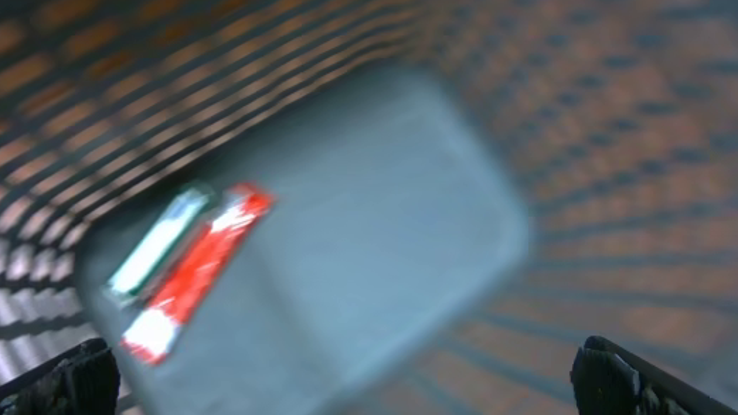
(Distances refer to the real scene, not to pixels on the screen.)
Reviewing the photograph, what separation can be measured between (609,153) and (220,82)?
0.267 metres

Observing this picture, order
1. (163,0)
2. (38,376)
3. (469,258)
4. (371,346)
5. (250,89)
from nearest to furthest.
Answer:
(38,376), (163,0), (250,89), (371,346), (469,258)

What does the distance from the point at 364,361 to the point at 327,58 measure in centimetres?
24.8

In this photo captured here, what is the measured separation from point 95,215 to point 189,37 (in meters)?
0.175

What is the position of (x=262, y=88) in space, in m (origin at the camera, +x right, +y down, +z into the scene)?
(-0.081, -0.090, 0.343)

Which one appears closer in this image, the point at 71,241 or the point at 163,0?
the point at 163,0

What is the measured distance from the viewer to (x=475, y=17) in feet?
1.123

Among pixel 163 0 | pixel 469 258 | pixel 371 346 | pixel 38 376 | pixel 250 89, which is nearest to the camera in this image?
pixel 38 376

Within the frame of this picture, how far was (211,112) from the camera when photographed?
1.066 ft

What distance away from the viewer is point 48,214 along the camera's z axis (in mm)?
298

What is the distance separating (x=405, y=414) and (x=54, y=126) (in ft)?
1.015

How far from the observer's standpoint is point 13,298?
0.273 m

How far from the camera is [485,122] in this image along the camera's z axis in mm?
404

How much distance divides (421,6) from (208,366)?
32.9 centimetres

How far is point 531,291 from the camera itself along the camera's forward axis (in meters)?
0.388

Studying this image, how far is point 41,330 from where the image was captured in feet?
0.945

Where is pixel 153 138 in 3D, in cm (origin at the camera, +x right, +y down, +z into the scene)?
(-14.8, -4.8, 30.8)

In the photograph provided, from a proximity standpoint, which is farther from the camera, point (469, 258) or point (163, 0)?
point (469, 258)

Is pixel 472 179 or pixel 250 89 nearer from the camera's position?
pixel 250 89

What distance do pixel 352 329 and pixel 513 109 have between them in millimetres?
220

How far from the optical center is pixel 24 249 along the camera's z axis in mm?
289

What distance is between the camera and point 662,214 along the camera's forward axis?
0.959 feet

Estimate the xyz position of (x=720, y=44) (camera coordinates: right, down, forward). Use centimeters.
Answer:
(17.1, -8.0, 22.9)
